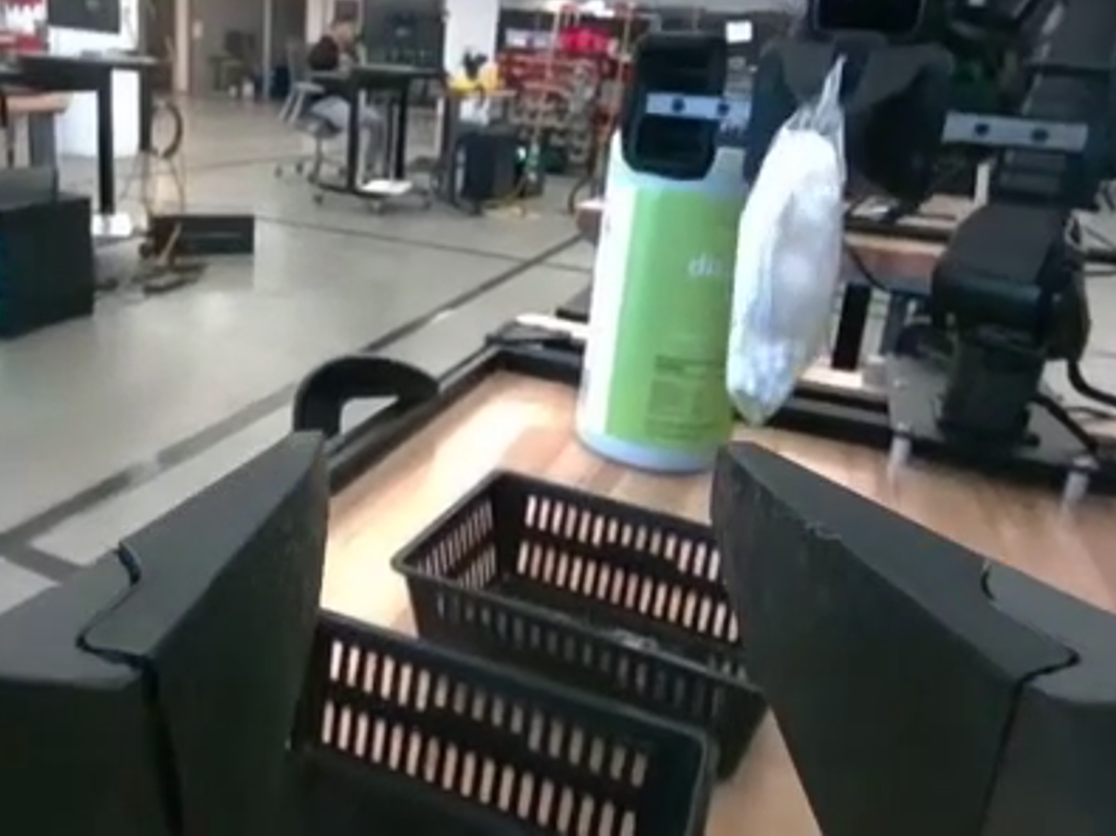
the depth move for the white crinkly packet to reach the tall pale-green cylinder, relative to the camera, is farther
To reach the horizontal middle of the picture, the white crinkly packet must slide left.
